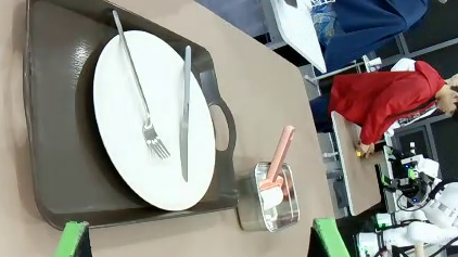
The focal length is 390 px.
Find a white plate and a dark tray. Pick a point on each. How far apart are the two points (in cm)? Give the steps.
White plate: at (154, 179), depth: about 50.4 cm
Dark tray: at (79, 185), depth: about 41.4 cm
Gap across the image: about 7.3 cm
Depth gap = 50.4 - 41.4 = 9.0 cm
Total distance = sqrt(gap across the image^2 + depth gap^2) = sqrt(7.3^2 + 9.0^2) = 11.6 cm
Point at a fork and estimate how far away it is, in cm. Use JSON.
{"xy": [154, 142], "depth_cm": 52.1}
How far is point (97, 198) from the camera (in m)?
0.429
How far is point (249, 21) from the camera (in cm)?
334.2
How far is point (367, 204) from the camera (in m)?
2.412
